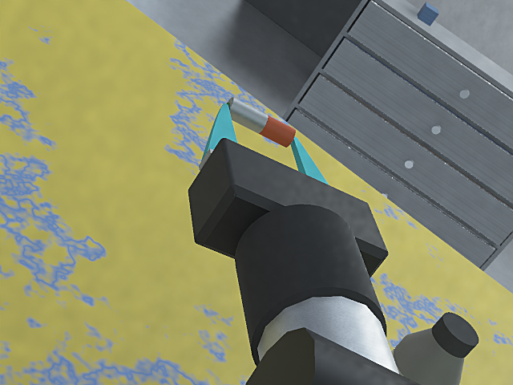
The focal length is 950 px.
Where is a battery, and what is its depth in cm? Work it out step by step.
Position in the image: (260, 123)
Endpoints: (228, 106), (292, 139)
Size in pixels = sqrt((292 - 228)^2 + (139 - 106)^2) = 72 px
Actual size ≈ 5.0 cm
Distance = focal length * actual size / size in pixels = 950 * 5.0 / 72 = 66.0 cm
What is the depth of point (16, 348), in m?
0.572
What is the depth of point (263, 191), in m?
0.511
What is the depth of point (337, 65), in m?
2.682
